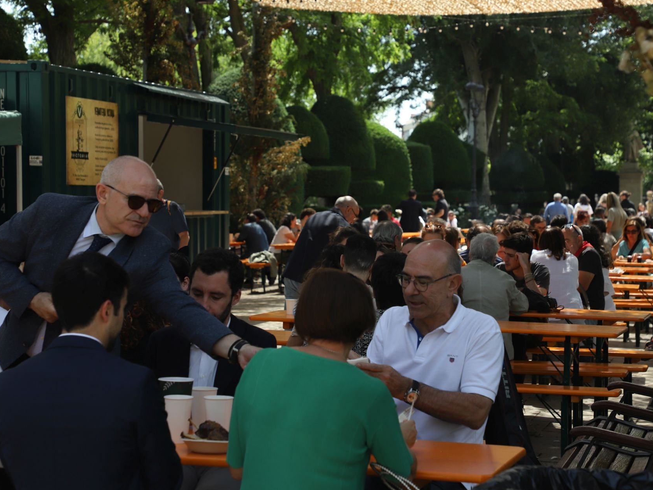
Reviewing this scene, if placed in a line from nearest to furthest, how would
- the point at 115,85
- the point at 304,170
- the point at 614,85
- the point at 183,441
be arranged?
the point at 183,441, the point at 115,85, the point at 304,170, the point at 614,85

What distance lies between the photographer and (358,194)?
94.4 ft

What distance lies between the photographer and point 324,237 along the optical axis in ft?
32.7

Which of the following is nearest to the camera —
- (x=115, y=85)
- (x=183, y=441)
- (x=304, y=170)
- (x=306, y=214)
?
(x=183, y=441)

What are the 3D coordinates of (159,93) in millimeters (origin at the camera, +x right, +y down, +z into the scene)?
(-2422, -2191, 13581)

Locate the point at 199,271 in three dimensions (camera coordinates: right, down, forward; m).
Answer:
(-0.64, 0.14, 4.76)

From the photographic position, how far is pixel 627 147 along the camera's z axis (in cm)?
4891

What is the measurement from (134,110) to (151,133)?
9.01 ft

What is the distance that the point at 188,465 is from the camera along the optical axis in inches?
160

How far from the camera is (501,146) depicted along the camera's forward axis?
150ft

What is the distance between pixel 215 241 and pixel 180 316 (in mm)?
12130

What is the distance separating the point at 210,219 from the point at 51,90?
187 inches

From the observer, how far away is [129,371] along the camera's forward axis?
2.75 meters

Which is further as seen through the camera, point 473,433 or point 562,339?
point 562,339

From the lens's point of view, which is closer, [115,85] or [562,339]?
[562,339]

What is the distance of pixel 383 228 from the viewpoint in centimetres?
919

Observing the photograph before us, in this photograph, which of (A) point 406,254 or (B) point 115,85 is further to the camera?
(B) point 115,85

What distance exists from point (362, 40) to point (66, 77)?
20.7m

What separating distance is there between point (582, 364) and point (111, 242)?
4.83 metres

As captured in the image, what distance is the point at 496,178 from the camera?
43.3m

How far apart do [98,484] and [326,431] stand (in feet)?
2.23

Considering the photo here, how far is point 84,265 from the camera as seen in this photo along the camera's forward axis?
9.44 feet

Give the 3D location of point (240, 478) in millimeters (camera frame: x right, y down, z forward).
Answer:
(-278, 757, 3036)
